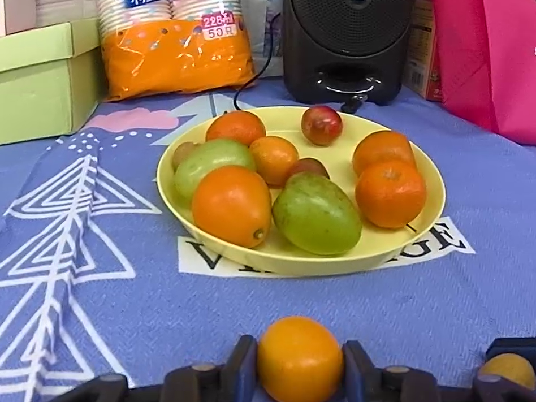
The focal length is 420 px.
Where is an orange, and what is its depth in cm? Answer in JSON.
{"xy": [298, 358], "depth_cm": 13.7}
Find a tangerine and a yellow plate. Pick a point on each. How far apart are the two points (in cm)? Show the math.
Tangerine: at (392, 192), depth ≈ 22.7 cm
Yellow plate: at (276, 256), depth ≈ 19.7 cm
Difference across the image ≈ 7.1 cm
Depth difference = 22.7 - 19.7 = 3.0 cm
Total distance = √(difference across the image² + depth difference²) = √(7.1² + 3.0²) = 7.7 cm
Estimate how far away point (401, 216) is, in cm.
23.3
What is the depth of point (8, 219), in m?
0.211
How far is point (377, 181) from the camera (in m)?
0.229
